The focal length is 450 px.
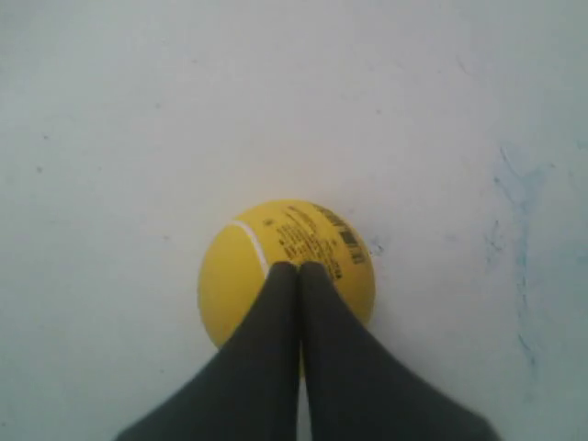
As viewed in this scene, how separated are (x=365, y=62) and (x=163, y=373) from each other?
0.470 feet

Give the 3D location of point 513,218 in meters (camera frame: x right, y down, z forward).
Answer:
(0.089, 0.007, 0.184)

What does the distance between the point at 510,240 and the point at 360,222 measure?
6.2 centimetres

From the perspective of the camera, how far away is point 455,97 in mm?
181

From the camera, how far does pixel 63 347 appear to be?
0.562ft

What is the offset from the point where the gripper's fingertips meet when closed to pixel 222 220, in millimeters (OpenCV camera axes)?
(-26, -24, 54)

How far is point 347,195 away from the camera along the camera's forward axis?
0.178 meters

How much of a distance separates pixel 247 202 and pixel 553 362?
141mm

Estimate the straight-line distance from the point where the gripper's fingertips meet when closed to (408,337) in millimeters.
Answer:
81

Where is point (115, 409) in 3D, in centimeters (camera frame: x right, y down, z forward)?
(-6.7, 7.9, 17.4)

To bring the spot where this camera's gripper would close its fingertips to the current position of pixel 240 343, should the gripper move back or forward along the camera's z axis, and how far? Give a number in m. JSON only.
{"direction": "back", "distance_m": 0.033}

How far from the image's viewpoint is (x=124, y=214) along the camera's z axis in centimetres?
17.2

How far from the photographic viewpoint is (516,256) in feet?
0.606

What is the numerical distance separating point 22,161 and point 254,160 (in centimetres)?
8.5

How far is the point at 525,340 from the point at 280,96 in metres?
0.139

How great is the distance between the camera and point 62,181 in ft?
0.556

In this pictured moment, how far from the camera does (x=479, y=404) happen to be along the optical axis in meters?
0.186

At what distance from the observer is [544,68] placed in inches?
7.21

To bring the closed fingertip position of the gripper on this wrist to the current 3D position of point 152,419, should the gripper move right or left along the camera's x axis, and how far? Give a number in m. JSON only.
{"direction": "left", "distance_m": 0.018}

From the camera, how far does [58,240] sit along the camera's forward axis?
17.0 cm

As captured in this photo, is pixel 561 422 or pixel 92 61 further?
pixel 561 422

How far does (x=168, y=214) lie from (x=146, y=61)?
0.058 metres

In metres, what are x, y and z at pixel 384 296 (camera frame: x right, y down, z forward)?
(0.036, 0.038, 0.181)
